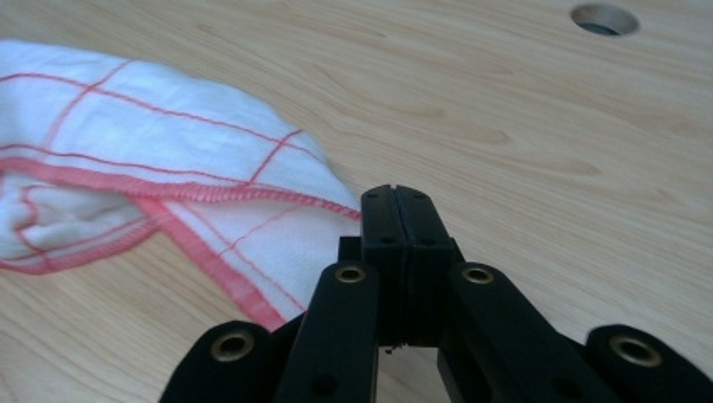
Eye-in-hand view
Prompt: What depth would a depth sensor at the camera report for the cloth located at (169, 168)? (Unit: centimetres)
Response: Approximately 16.4 centimetres.

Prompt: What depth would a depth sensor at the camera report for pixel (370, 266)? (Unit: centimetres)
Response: Approximately 7.6 centimetres.

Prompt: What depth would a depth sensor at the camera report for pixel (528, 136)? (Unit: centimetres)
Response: Approximately 21.5 centimetres.

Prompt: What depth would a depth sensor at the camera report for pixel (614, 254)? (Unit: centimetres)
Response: Approximately 17.0 centimetres.

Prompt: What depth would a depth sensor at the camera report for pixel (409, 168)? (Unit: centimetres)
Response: Approximately 20.3 centimetres.

